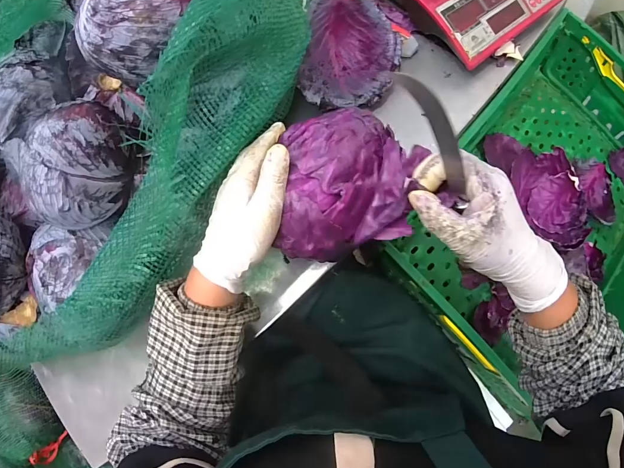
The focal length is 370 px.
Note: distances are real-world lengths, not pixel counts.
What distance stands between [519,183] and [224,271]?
55.9cm

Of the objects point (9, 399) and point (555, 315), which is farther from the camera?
point (9, 399)

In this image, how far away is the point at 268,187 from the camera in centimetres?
27.6

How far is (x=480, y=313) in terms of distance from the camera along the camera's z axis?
588 mm

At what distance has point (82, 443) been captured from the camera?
1.305ft

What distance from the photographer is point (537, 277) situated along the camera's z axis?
0.755ft

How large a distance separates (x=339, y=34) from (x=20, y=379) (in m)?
0.807

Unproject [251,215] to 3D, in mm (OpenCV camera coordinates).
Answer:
(-47, -14, 278)

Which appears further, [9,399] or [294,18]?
[9,399]

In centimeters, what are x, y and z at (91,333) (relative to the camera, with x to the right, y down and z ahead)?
(-22.2, 10.6, 31.5)

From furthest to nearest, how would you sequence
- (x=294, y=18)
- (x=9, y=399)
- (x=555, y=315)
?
(x=9, y=399), (x=294, y=18), (x=555, y=315)

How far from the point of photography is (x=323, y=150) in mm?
281

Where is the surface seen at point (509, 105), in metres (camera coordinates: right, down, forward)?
(0.426, -0.263, 0.659)

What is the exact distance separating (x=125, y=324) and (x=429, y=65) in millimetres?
492

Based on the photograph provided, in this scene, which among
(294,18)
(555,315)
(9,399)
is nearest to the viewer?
(555,315)

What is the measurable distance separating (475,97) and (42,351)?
0.651 meters

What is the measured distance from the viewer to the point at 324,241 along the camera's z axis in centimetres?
29.8

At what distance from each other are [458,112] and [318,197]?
0.264m

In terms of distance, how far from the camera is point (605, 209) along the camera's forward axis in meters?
0.579

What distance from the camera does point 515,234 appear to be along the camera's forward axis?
0.226 meters

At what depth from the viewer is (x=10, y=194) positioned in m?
0.338

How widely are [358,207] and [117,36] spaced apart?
0.254 m
